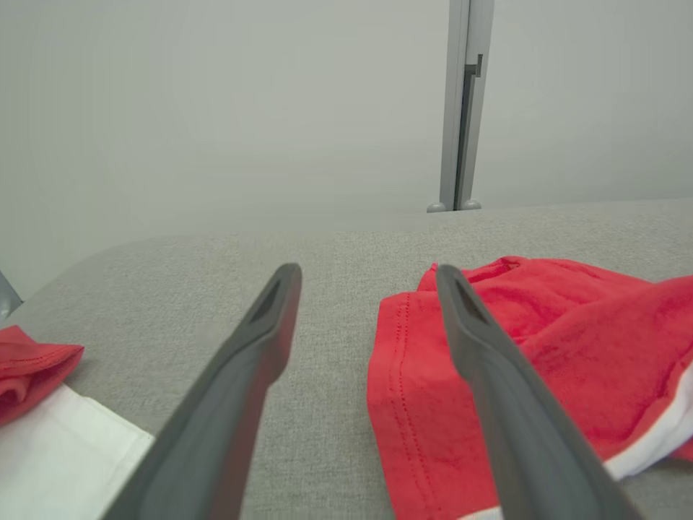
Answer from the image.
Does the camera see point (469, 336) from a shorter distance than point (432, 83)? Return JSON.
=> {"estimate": true}
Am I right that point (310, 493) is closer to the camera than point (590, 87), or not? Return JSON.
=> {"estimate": true}
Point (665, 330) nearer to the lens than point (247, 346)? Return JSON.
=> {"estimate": false}
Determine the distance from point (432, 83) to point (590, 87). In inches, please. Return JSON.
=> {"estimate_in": 10.7}
